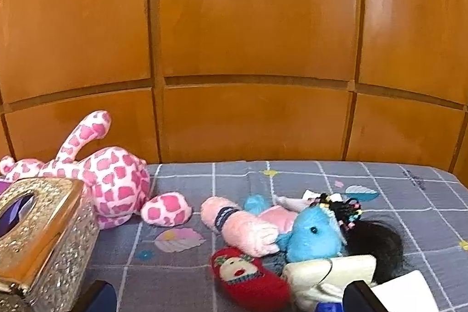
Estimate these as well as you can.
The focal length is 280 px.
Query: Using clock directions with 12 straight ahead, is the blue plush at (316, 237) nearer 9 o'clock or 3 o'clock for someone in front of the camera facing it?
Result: 9 o'clock.
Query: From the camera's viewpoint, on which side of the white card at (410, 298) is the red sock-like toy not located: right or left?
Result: Right.
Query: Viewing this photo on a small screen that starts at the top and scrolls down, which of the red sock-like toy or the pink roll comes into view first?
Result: The pink roll.
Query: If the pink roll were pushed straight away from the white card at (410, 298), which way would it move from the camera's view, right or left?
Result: Left.
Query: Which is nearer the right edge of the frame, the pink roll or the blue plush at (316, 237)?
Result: The blue plush.
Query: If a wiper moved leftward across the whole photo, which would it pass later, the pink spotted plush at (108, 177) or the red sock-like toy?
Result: The pink spotted plush.
